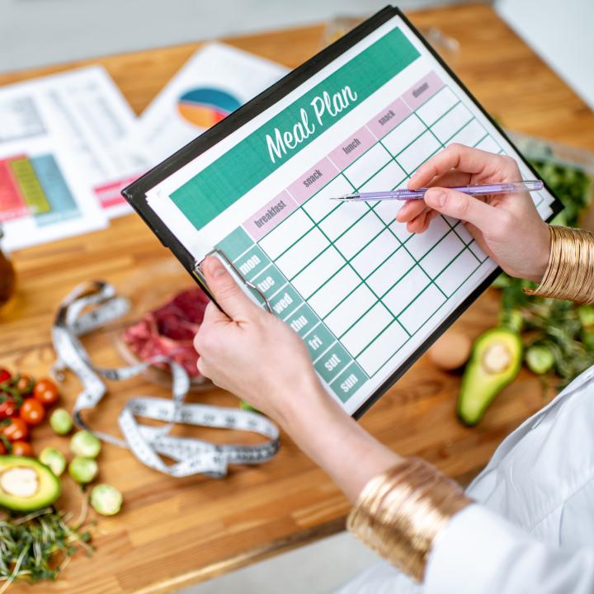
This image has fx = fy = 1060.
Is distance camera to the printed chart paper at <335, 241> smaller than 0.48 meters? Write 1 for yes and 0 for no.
0

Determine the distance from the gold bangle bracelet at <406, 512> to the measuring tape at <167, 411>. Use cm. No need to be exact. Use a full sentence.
As the crow flies, the gold bangle bracelet at <406, 512> to the measuring tape at <167, 411> is 38 centimeters.

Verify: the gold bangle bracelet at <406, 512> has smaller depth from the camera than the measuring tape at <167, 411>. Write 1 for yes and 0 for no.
1

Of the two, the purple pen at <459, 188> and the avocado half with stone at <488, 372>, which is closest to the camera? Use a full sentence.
Depth-wise, of the purple pen at <459, 188> and the avocado half with stone at <488, 372>, the nearer is the purple pen.

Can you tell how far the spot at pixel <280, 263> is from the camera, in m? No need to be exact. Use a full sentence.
Along the camera's viewing axis, the spot at pixel <280, 263> is 0.81 meters out.

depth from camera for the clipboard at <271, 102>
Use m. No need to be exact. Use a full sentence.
From where the picture was taken, the clipboard at <271, 102> is about 0.82 meters away.

